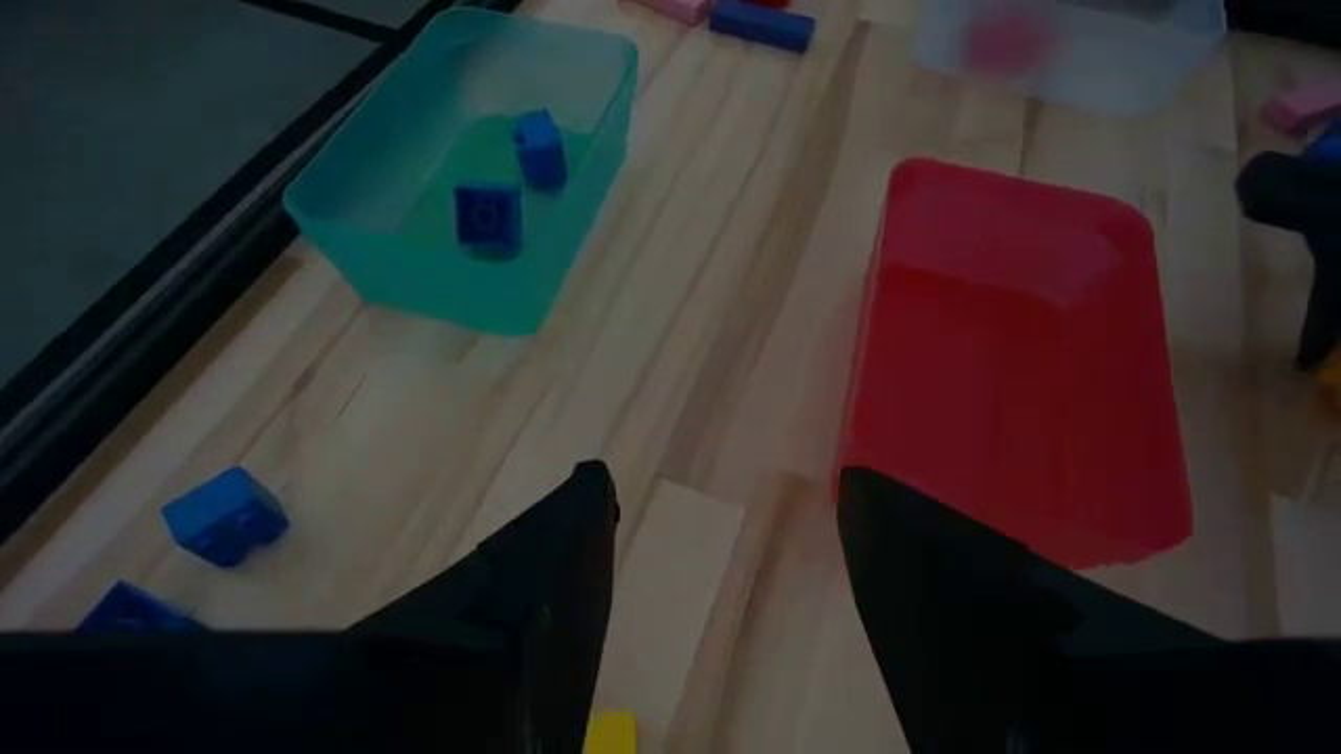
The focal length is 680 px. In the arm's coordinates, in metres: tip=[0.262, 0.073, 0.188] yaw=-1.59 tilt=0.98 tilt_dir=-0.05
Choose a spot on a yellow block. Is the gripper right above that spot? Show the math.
Yellow block: pixel (617, 723)
Going straight down, the gripper lands at: (683, 719)
Gap right in the picture ≈ -0.025 m
Gap up in the picture ≈ -0.003 m
Picture right, in the arm's axes = (cos(yaw), sin(yaw)) = (cos(-1.59), sin(-1.59)) = (-0.019, -1.000)
Picture up, in the arm's axes = (-sin(yaw), cos(yaw)) = (1.000, -0.019)
Move = gap right · picture right + gap up · picture up = -0.025 · (-0.019, -1.000) + (-0.003) · (1.000, -0.019) = (-0.003, 0.025) m
Goal = tip + move = (0.262, 0.073) + (-0.003, 0.025) = (0.259, 0.098) m
Length of the move = √((-0.003)² + 0.025²) = 0.025 m
Lined up (within 0.02 m)? 0.025 ≥ 0.02, so no
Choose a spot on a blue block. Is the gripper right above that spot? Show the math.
Blue block: pixel (225, 520)
Going straight down, the gripper lands at: (683, 719)
Gap right in the picture ≈ -0.185 m
Gap up in the picture ≈ 0.064 m
Picture right, in the arm's axes = (cos(yaw), sin(yaw)) = (cos(-1.59), sin(-1.59)) = (-0.019, -1.000)
Picture up, in the arm's axes = (-sin(yaw), cos(yaw)) = (1.000, -0.019)
Move = gap right · picture right + gap up · picture up = -0.185 · (-0.019, -1.000) + 0.064 · (1.000, -0.019) = (0.068, 0.184) m
Goal = tip + move = (0.262, 0.073) + (0.068, 0.184) = (0.330, 0.257) m
Length of the move = √(0.068² + 0.184²) = 0.196 m
Lined up (within 0.02 m)? 0.196 ≥ 0.02, so no
